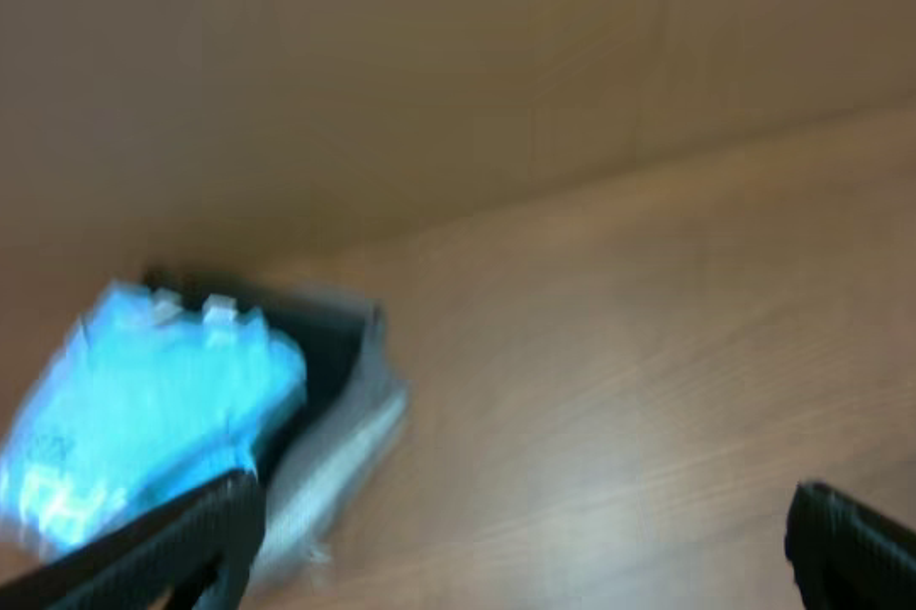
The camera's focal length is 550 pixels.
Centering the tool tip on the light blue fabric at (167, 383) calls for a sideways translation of 27 cm left.
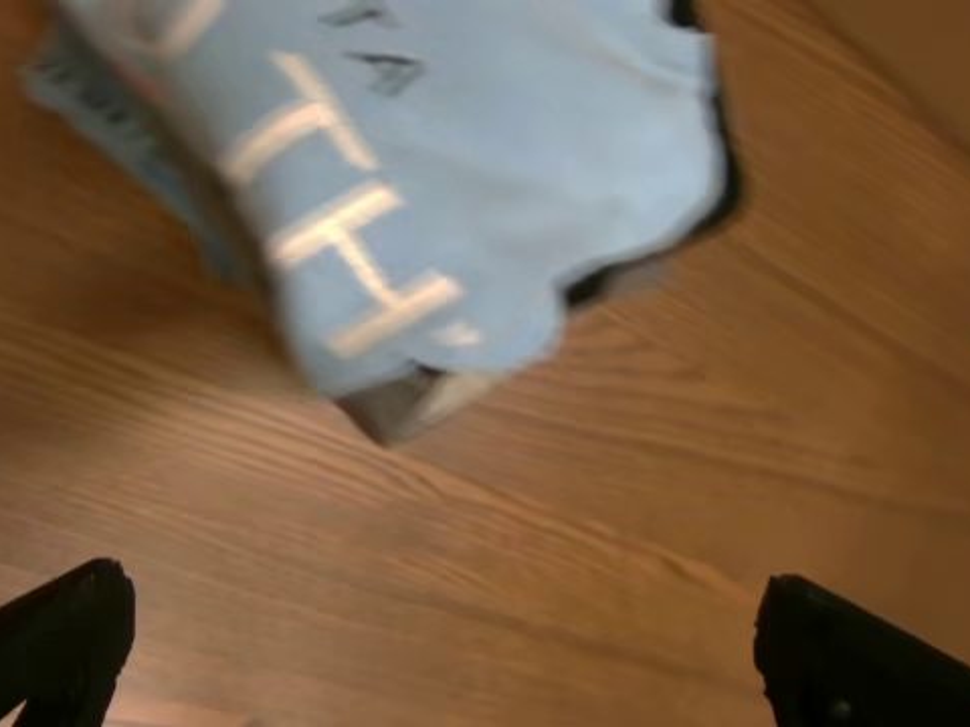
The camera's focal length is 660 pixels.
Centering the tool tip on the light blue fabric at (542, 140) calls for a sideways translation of 3 cm right.
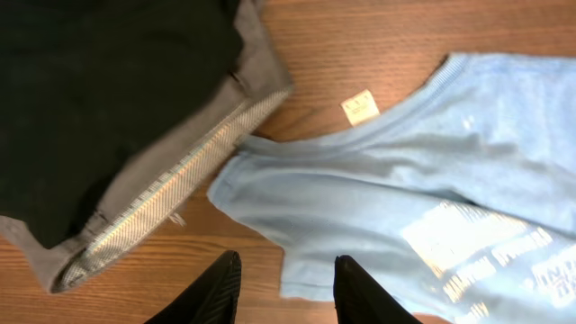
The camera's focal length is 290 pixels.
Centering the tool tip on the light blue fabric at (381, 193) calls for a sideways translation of 8 cm right.
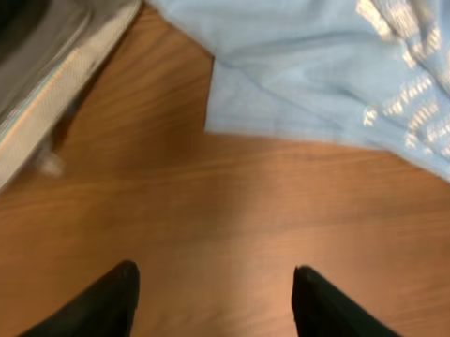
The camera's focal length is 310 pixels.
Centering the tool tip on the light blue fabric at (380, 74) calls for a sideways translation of 14 cm right.
